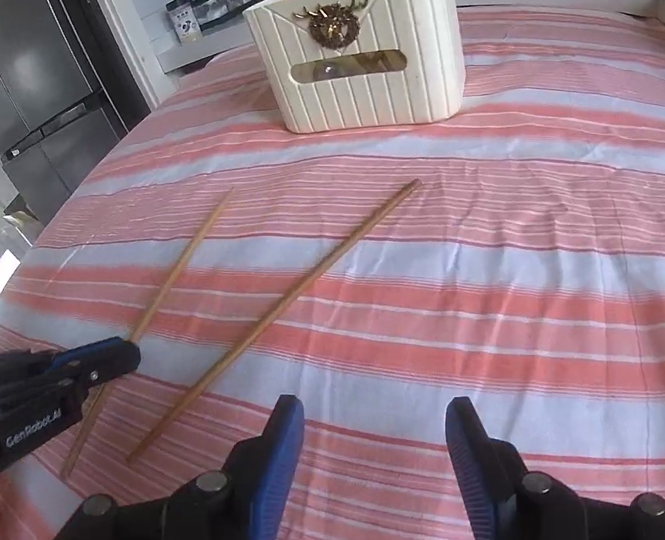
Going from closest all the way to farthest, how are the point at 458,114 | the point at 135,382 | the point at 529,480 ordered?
the point at 529,480
the point at 135,382
the point at 458,114

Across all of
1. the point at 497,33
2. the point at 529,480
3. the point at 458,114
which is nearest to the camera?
the point at 529,480

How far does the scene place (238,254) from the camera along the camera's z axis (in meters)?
0.257

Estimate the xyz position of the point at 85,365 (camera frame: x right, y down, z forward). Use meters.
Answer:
(-0.134, 0.048, 0.182)

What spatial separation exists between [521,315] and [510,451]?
9.9cm

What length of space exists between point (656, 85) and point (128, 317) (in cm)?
51.0

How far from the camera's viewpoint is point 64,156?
1.040m

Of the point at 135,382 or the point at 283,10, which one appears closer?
the point at 135,382

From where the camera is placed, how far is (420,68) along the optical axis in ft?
0.883

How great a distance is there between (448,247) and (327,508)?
5.62 inches

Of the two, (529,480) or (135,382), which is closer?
(529,480)

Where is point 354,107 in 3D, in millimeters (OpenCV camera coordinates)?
(16, -135, 314)

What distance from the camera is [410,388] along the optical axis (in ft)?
0.530

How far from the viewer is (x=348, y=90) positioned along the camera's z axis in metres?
0.304

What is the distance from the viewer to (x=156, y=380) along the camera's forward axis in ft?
0.677

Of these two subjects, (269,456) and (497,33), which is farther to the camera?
(497,33)

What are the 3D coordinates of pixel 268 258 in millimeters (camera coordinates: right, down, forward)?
(-39, -7, 244)

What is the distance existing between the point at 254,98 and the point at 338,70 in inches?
7.54

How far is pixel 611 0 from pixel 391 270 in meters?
0.686

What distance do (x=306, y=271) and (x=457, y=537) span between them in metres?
0.157

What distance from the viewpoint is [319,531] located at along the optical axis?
0.129 meters

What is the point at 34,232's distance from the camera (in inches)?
60.92

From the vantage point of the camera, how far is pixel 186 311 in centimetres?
23.7
